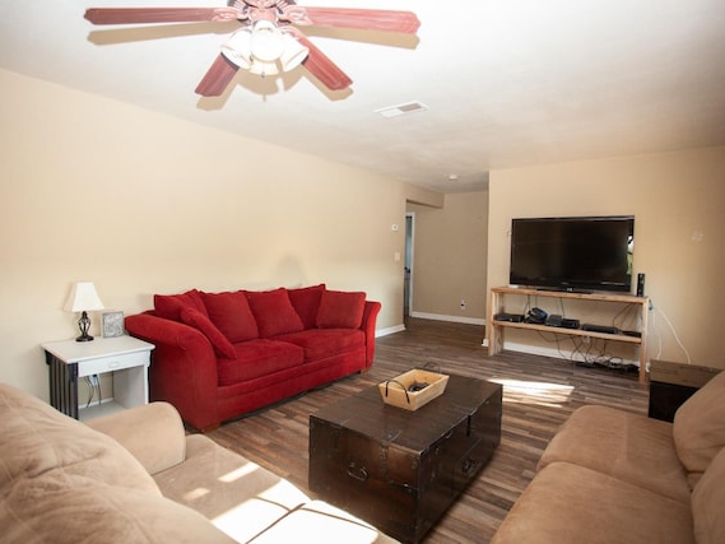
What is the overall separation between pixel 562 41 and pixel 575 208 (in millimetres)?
3278

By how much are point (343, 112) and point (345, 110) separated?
2.7 inches

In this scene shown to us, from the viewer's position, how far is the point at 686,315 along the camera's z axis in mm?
4544

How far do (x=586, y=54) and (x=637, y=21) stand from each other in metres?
0.34

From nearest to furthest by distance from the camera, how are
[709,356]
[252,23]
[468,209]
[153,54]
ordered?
[252,23]
[153,54]
[709,356]
[468,209]

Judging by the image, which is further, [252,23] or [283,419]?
[283,419]

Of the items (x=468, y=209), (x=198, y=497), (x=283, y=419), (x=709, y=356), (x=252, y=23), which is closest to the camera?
(x=198, y=497)

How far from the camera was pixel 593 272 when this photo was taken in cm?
477

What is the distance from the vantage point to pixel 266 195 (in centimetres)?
442

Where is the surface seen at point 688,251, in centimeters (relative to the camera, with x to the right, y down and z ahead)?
(354, -22, 452)

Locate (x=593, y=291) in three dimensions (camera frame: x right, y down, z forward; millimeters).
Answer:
(2692, 225, 4829)

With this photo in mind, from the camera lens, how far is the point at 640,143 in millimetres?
4212

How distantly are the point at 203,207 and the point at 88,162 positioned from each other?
100cm

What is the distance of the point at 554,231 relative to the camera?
5.01m

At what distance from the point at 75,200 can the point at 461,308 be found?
634 centimetres

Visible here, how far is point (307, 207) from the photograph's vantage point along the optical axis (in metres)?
4.94

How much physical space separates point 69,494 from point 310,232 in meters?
4.44

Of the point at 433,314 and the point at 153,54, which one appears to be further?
the point at 433,314

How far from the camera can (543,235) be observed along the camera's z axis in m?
5.09

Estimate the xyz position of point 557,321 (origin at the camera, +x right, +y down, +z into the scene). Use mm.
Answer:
(2301, 589, 4870)

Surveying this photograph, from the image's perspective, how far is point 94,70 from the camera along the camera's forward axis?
8.52ft

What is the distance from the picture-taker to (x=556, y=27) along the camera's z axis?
2095mm
